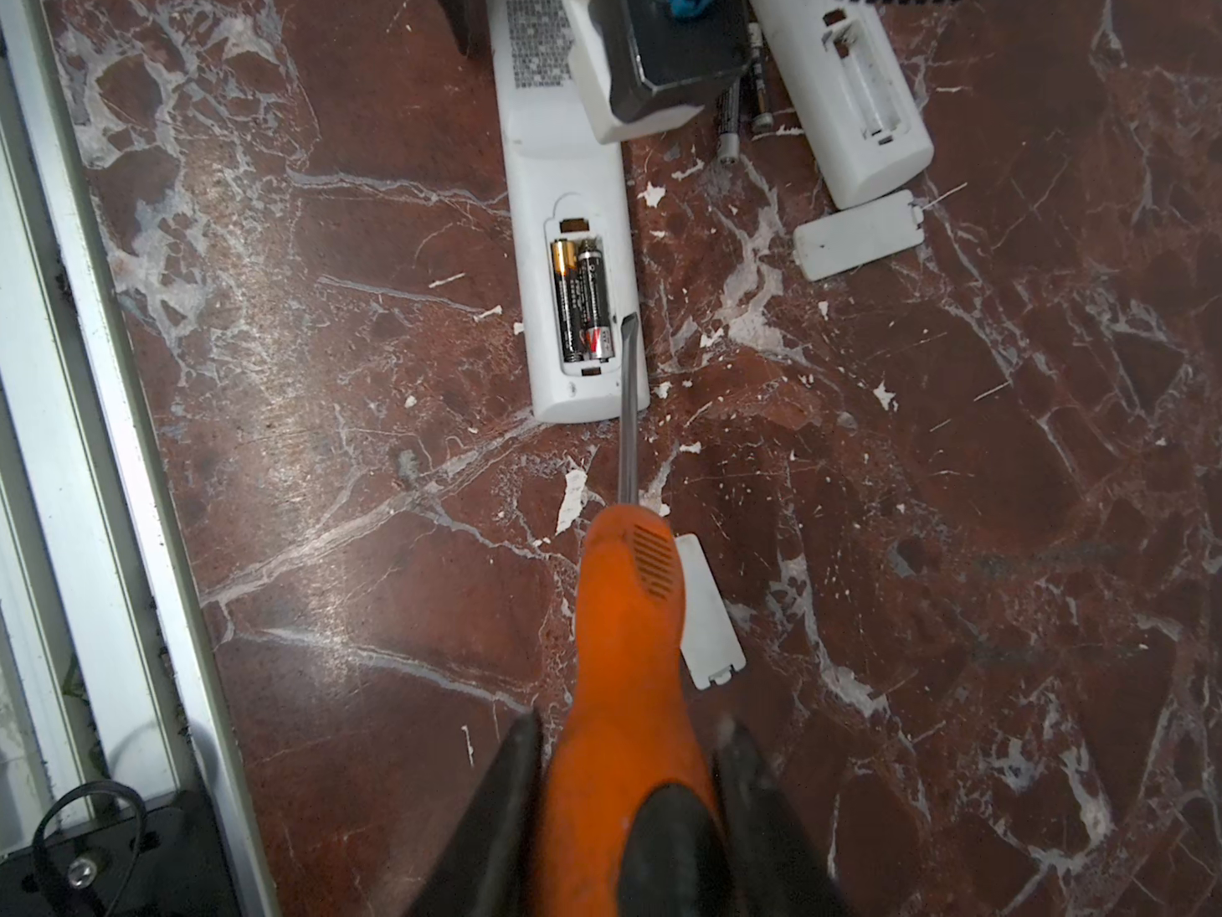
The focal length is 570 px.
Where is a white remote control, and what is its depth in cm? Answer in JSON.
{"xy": [577, 172], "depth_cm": 23.1}
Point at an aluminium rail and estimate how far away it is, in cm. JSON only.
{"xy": [56, 347], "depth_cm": 21.4}
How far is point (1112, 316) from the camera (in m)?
0.30
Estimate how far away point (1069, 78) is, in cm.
29.6
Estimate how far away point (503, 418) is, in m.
0.24
